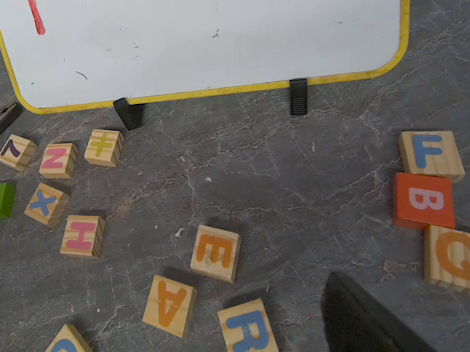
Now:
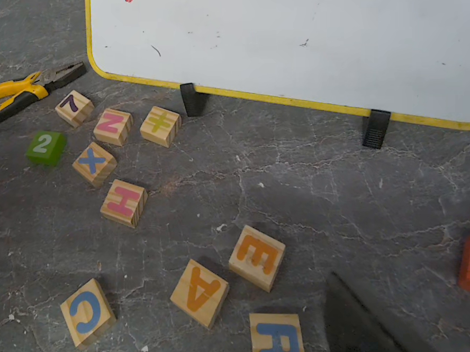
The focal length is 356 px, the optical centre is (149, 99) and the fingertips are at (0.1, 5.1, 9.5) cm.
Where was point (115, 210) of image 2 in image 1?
[74, 247]
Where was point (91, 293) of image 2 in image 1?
[67, 340]
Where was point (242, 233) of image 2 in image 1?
[197, 234]
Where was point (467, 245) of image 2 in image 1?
[394, 185]
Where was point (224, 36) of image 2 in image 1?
[141, 45]
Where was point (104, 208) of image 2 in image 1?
[63, 248]
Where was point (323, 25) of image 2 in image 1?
[227, 12]
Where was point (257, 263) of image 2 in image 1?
[216, 259]
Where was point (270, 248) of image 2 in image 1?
[225, 241]
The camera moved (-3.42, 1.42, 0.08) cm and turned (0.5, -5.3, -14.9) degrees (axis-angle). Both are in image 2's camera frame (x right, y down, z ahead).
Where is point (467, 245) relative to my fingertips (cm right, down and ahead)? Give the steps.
Match in image 1: (394, 185)
Lens distortion: small
With the camera's turn undone = (394, 185) rotated by (-0.5, 5.3, 14.9) degrees = (412, 263)
Disparity in x = 412 - 467 = -55 px
Pixels from centre = 412 - 149 = 263 px
Depth = (focal length · move right - pixels from centre · move ahead) / disparity = (356 · (-3.42) - 263 · 0.08) / (-55) = (-1217.52 - 21.04) / (-55) = -1238.56 / (-55) = 22.5 cm
Right of the camera ≈ 20.1 cm
Down from the camera ≈ 8.6 cm
From the fingertips = (right, down, depth) - fingertips = (20.1, 8.6, 22.5) - (0.1, 5.1, 9.5) = (20.0, 3.5, 13.0) cm
Between the fingers? no
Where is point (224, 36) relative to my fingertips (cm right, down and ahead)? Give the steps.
Match in image 1: (141, 45)
Lens distortion: small
With the camera's turn undone = (141, 45) rotated by (-0.5, 5.3, 14.9) degrees = (187, 52)
Disparity in x = 187 - 224 = -37 px
Pixels from centre = 187 - 149 = 38 px
Depth = (focal length · move right - pixels from centre · move ahead) / disparity = (356 · (-3.42) - 38 · 0.08) / (-37) = (-1217.52 - 3.04) / (-37) = -1220.56 / (-37) = 33.0 cm
Right of the camera ≈ 6.9 cm
Down from the camera ≈ -5.5 cm
From the fingertips = (right, down, depth) - fingertips = (6.9, -5.5, 33.0) - (0.1, 5.1, 9.5) = (6.8, -10.6, 23.5) cm
Between the fingers? no
